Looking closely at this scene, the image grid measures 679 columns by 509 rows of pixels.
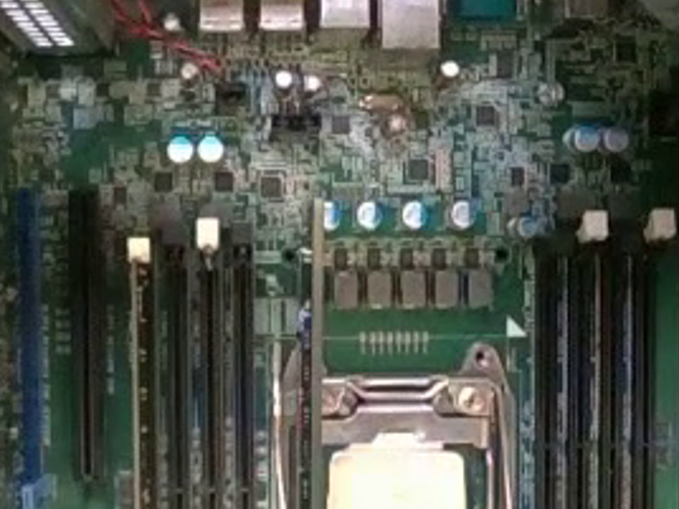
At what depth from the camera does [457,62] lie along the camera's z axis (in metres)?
0.321

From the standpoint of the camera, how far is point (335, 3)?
289 millimetres

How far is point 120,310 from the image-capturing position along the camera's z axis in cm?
30.8

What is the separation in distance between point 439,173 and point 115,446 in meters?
0.133

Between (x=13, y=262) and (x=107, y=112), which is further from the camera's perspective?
(x=107, y=112)

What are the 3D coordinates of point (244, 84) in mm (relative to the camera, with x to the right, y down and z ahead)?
(-29, -50, 298)

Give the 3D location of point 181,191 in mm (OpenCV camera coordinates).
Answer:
(-50, -20, 312)

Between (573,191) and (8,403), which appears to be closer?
(8,403)

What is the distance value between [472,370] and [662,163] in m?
0.088

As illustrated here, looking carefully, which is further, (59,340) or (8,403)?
(59,340)

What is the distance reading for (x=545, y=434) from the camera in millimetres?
317

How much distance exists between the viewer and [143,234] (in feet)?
1.017

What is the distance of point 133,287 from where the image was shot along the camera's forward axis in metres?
0.279

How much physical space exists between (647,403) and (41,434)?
0.626 ft

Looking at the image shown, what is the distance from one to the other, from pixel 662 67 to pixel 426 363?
119mm

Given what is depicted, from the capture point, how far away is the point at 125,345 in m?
0.308

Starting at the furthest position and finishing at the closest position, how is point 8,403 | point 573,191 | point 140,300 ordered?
point 573,191, point 140,300, point 8,403

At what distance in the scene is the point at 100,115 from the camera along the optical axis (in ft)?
1.018

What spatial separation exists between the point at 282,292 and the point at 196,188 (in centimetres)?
4.2

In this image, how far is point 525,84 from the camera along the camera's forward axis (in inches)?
12.73

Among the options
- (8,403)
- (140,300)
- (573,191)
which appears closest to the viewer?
(8,403)

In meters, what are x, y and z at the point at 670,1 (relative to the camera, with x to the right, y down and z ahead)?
(0.082, -0.063, 0.265)

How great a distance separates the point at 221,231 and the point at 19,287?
64 mm
